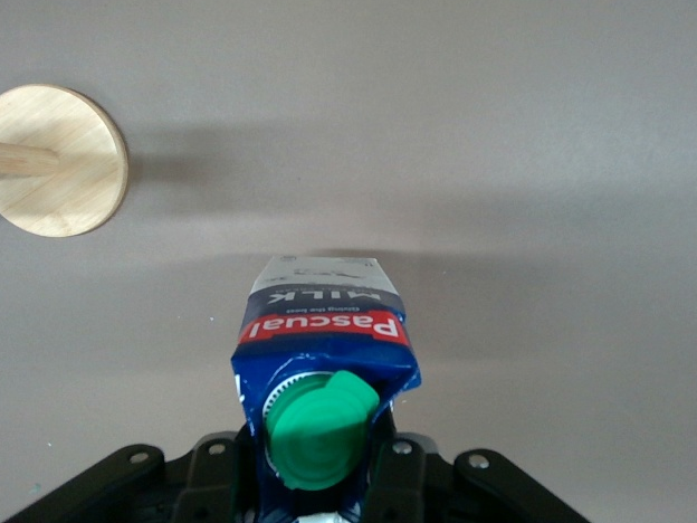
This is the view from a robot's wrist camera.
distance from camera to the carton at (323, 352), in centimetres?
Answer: 13 cm
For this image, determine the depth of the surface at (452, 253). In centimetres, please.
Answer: 39 cm
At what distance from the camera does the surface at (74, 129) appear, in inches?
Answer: 14 in
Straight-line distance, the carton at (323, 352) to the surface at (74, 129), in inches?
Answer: 14 in
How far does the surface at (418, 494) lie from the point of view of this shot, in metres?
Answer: 0.09 m
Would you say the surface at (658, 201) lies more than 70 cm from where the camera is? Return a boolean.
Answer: false
